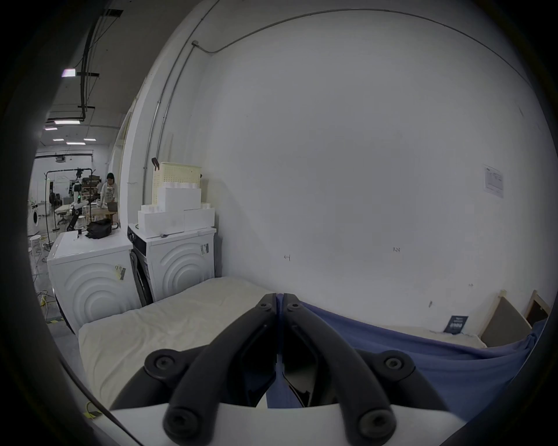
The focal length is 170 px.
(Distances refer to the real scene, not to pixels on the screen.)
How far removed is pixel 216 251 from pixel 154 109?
65.00 inches

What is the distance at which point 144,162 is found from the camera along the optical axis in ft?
4.037

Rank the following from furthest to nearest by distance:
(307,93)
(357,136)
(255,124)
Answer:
(255,124) → (307,93) → (357,136)

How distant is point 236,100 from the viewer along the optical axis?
1.158 m

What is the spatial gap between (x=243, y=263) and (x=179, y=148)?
1.482m

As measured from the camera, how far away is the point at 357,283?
84.6 centimetres

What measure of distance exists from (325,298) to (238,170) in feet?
3.627

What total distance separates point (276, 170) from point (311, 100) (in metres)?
0.539

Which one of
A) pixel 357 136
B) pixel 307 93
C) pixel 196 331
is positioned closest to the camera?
pixel 196 331

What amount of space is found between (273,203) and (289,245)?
29.1 centimetres

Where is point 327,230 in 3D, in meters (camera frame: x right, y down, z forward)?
(0.275, 0.038, 0.917)

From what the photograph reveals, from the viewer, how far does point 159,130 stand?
125.5 cm

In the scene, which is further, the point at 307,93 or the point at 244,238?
the point at 244,238

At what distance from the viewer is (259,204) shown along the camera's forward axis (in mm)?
1137

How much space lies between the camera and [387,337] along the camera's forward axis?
62.6 cm

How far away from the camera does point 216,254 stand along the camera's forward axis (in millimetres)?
1418

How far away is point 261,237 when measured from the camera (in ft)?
3.771

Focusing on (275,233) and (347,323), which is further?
(275,233)

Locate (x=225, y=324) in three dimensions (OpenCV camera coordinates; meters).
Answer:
(-0.270, 0.500, 0.689)

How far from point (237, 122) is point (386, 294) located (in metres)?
1.624

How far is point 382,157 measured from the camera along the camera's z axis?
72.3 centimetres

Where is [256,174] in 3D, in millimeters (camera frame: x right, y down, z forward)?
(-164, -351, 1125)

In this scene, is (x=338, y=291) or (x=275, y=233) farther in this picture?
(x=275, y=233)
